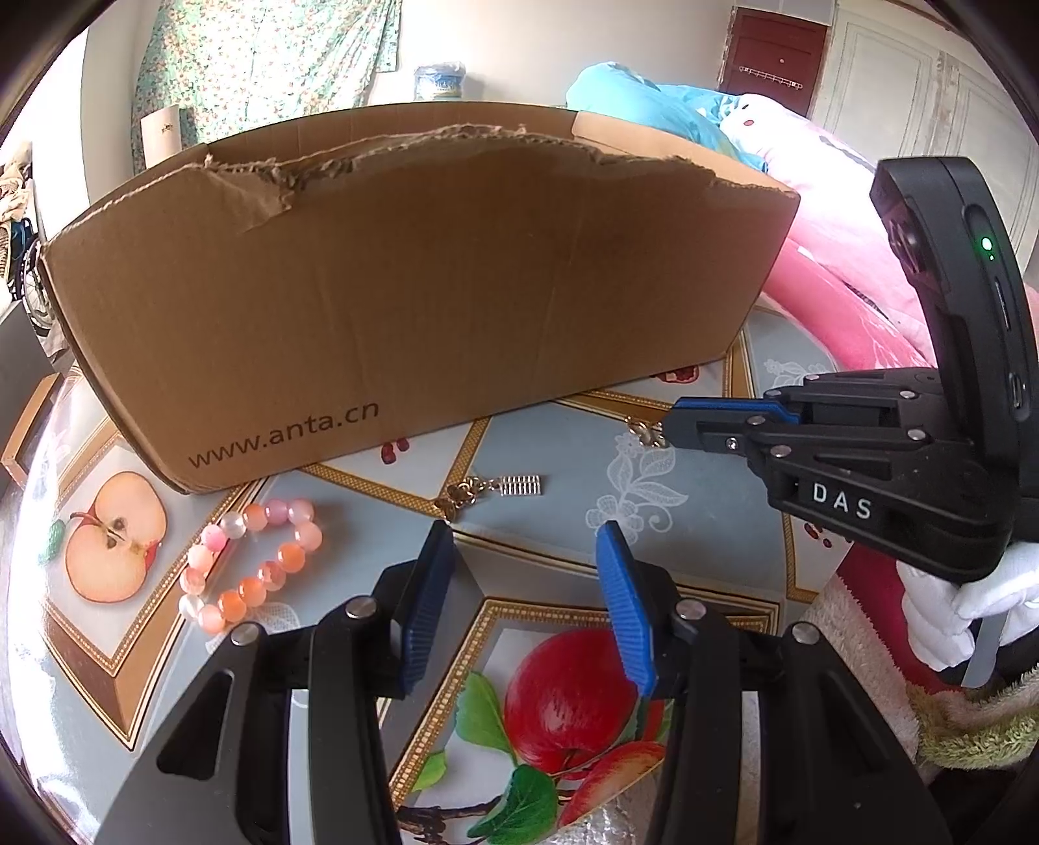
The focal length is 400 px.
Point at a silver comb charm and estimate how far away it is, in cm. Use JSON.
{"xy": [460, 494], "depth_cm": 14.1}
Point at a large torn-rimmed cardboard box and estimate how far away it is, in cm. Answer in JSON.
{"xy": [300, 292], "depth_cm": 8.8}
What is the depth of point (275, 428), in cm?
11.8
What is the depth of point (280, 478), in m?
0.133
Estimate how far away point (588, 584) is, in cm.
12.5
